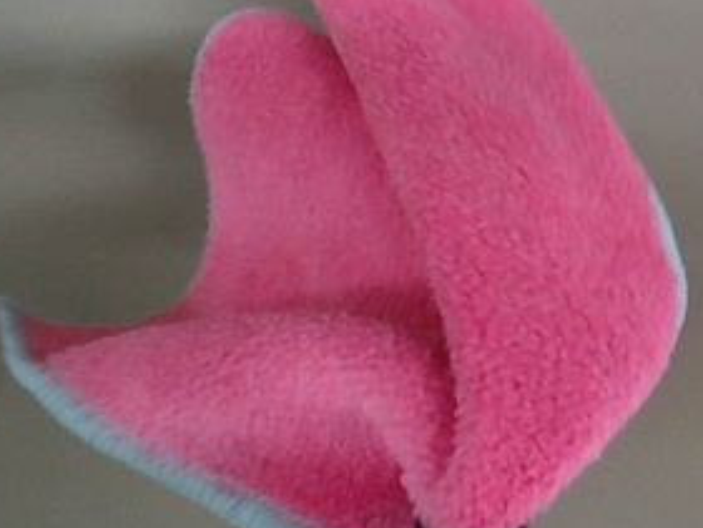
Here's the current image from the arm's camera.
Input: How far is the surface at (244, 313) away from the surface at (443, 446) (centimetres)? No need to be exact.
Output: ~7 centimetres.
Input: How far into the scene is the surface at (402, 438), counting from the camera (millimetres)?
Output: ~148 millimetres.
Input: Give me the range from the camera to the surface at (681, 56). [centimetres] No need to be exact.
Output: ~49 centimetres.
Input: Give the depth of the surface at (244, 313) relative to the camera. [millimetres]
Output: ~199 millimetres.
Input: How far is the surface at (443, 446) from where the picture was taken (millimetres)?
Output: ~145 millimetres.
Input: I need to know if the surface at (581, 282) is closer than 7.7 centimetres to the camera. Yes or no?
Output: No.
